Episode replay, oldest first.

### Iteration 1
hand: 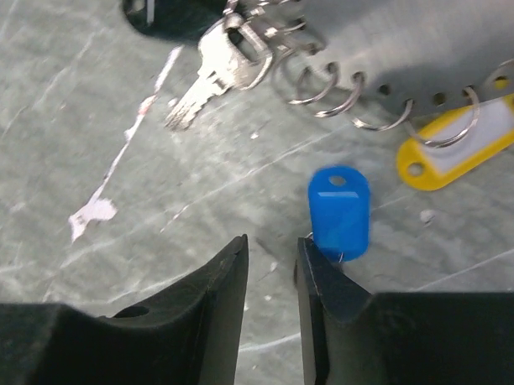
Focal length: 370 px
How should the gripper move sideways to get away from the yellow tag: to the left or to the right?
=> left
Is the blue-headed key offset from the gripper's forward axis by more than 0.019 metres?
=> yes
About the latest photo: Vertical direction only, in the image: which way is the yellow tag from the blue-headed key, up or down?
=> up

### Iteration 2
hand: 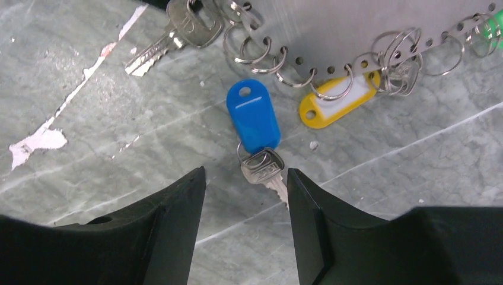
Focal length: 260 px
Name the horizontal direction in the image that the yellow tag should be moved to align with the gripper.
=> left
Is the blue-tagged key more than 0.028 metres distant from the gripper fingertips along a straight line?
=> yes
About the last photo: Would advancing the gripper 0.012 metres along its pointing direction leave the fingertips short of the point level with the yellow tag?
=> yes
